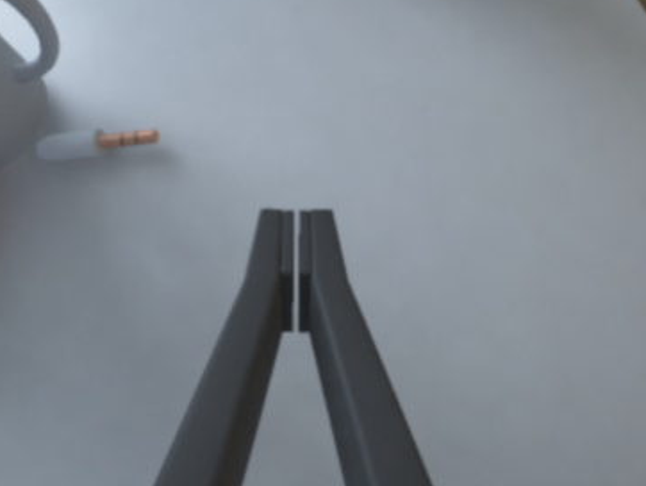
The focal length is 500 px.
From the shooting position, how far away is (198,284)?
0.640 ft

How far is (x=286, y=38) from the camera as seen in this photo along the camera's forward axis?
0.224m

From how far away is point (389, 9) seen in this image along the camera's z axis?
0.223m

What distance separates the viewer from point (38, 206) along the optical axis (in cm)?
21.3

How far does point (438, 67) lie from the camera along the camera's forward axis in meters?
0.211

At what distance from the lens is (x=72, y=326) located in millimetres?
195

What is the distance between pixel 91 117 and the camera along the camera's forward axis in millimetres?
224

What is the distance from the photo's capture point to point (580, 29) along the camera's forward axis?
0.210m

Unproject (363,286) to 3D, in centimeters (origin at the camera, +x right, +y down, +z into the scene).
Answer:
(1.5, 1.7, 18.9)

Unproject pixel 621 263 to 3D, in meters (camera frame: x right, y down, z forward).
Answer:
(0.123, 0.011, 0.179)

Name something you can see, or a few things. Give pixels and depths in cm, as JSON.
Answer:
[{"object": "plug", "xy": [90, 143], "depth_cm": 20.5}]
